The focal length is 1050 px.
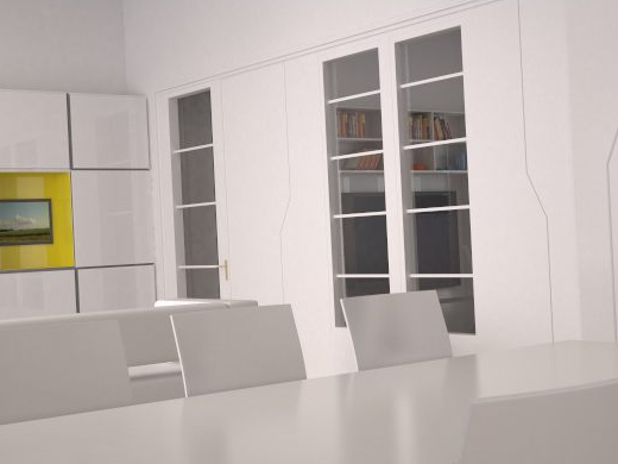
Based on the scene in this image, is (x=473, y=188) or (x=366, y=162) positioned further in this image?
(x=366, y=162)

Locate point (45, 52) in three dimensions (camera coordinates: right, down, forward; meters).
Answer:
(-2.28, -1.55, 9.23)

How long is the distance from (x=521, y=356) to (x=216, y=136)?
5.26 metres

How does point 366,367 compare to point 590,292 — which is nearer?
point 366,367

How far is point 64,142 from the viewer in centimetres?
889

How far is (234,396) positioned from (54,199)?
654 centimetres

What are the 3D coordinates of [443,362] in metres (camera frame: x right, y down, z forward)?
(0.45, 0.43, 3.47)

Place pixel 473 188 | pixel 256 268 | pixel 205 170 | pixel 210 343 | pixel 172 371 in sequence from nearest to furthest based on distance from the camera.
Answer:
pixel 210 343, pixel 172 371, pixel 473 188, pixel 256 268, pixel 205 170

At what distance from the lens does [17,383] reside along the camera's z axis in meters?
3.09

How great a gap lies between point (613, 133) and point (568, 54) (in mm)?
507

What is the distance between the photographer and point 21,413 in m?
3.07

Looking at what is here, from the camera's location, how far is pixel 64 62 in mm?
9331

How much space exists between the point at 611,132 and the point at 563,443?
12.9 feet

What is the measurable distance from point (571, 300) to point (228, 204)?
3460 millimetres

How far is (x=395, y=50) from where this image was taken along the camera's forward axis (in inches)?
264

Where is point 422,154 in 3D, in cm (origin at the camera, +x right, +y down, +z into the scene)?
(71, -49, 658)

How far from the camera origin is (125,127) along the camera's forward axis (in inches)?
363

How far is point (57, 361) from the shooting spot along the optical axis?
3194 mm

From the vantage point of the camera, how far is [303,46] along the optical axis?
24.4ft

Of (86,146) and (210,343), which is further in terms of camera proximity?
(86,146)

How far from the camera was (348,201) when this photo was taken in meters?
7.20

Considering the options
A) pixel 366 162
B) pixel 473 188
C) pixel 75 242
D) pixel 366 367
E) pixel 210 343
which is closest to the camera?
pixel 210 343

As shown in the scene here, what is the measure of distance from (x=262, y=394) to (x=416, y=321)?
47.9 inches
